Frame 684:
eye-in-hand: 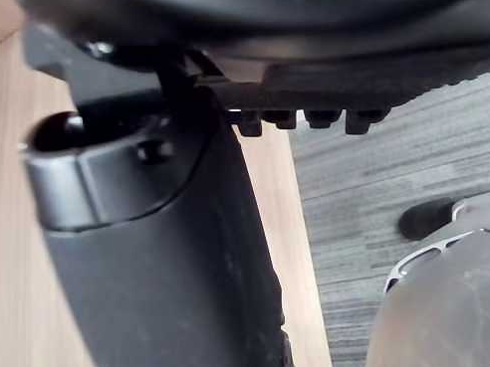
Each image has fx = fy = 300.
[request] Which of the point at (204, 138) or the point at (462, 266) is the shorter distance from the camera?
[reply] the point at (204, 138)
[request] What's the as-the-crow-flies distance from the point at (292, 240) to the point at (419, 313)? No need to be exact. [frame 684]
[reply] 504 millimeters
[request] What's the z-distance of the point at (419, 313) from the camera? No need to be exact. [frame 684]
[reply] 126 millimeters
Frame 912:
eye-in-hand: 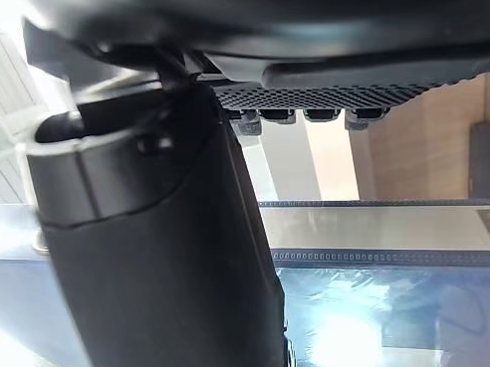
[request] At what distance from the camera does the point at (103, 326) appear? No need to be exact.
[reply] 61 millimeters
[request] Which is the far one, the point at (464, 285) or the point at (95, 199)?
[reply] the point at (464, 285)
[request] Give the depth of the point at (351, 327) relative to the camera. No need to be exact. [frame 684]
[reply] 577 millimeters
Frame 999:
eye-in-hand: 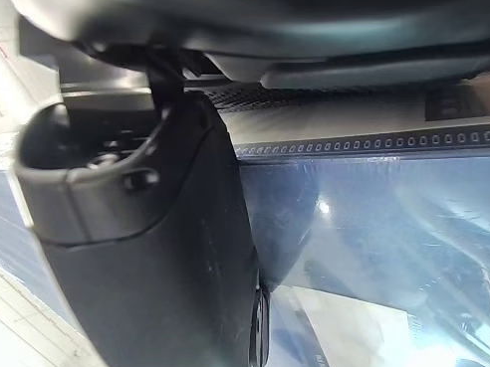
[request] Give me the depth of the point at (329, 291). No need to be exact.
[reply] 116 millimeters
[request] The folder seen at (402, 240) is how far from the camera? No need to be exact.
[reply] 87 millimeters
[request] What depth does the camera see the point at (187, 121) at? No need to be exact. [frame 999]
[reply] 65 millimeters
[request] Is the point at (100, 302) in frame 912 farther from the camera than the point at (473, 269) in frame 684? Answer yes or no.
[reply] no
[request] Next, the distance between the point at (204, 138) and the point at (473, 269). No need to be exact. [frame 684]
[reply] 142 millimeters
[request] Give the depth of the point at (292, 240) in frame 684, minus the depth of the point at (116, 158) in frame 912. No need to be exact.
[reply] 579 millimeters
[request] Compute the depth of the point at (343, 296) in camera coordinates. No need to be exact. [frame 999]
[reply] 114 millimeters
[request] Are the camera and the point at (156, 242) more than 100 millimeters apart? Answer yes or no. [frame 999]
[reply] no
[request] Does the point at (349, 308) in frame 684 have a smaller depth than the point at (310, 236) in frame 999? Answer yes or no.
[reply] no
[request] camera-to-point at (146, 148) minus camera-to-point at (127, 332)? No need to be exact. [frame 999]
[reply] -23 millimeters
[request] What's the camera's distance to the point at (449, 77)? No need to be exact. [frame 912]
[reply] 58 millimeters
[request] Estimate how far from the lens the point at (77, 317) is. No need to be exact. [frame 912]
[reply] 65 millimeters
